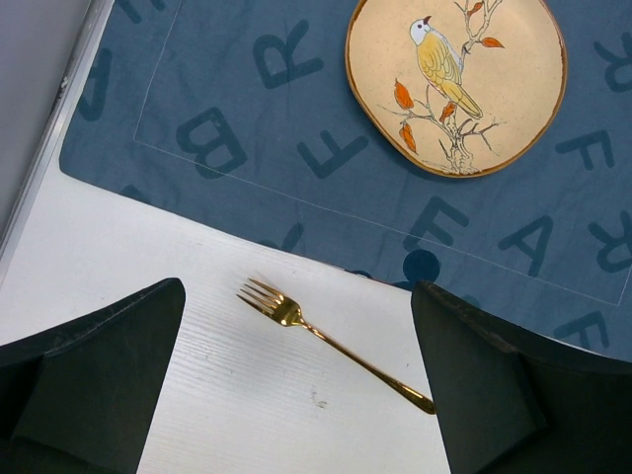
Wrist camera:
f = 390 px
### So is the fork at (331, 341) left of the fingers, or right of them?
To center on the fork at (331, 341), the arm must translate right.

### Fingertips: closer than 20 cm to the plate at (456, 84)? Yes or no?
No.

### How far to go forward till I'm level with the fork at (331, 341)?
The approach depth from the fingertips to the fork at (331, 341) is about 2.7 in.

